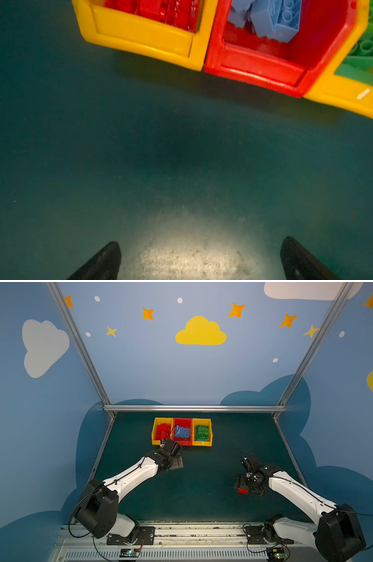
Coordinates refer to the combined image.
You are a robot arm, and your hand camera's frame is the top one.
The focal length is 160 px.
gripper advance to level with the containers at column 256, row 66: 11.8 centimeters.
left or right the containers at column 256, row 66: Right.
